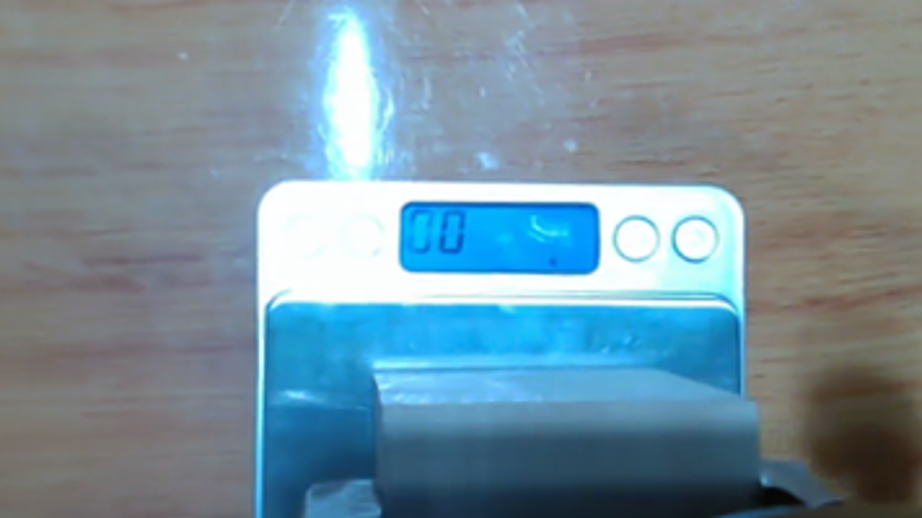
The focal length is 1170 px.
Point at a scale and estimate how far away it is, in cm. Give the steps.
Pixel: (457, 281)
Edge pixels: (260, 361), (744, 361)
Apparent size = 744 − 260 = 484 px
True size ≈ 10.4 cm
Depth = focal length × true size / apparent size = 1170 × 10.4 / 484 = 25.1 cm
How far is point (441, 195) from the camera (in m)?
0.256
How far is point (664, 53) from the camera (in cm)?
26.6
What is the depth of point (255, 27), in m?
0.269
